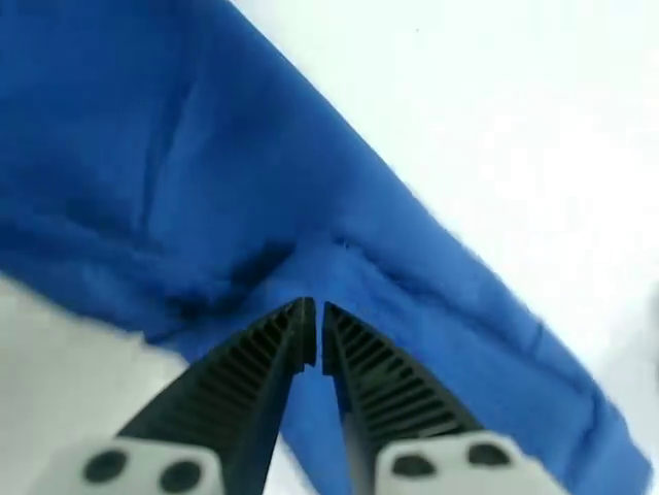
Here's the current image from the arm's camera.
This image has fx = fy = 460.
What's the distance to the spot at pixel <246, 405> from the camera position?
Approximately 90 mm.
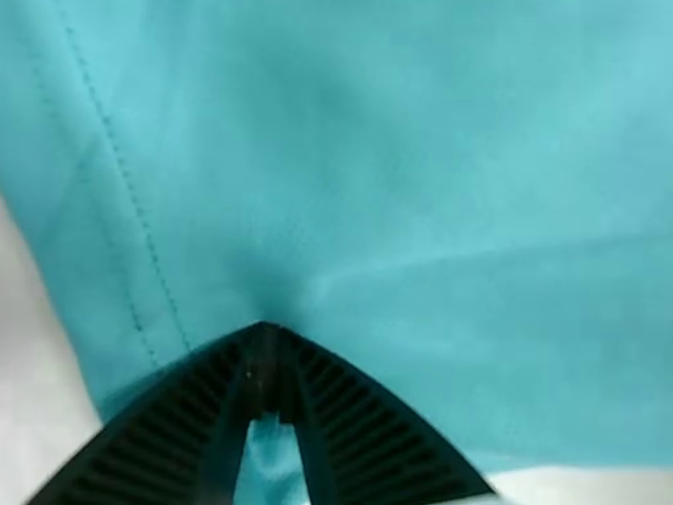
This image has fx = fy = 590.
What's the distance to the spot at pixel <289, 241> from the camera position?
Approximately 118 mm.
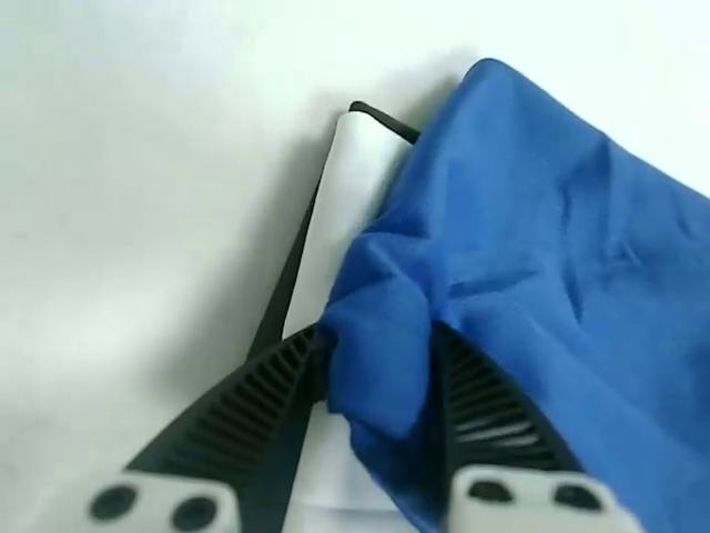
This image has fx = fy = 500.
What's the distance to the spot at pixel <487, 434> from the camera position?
Approximately 90 mm.
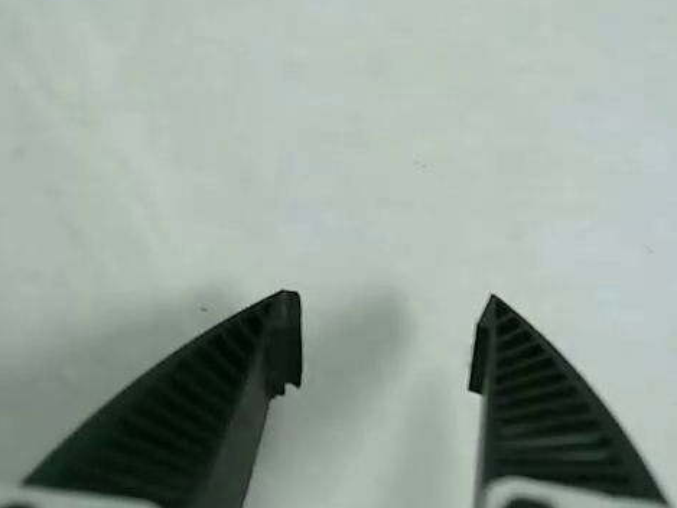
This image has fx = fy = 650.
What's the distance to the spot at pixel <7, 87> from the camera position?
Approximately 138 mm.
